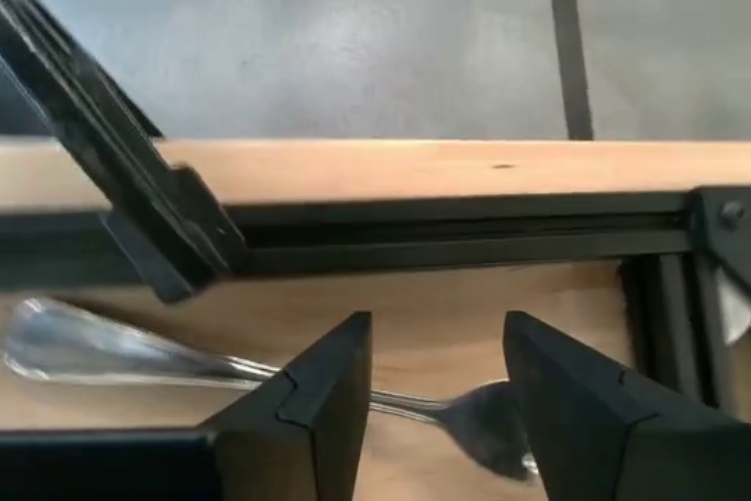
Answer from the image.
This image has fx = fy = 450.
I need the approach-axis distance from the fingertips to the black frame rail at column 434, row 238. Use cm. Approximately 2.5 cm.
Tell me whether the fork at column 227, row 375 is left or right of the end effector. It's left for the fork at column 227, row 375.
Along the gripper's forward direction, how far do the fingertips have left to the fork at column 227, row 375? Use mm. Estimated 7 mm.
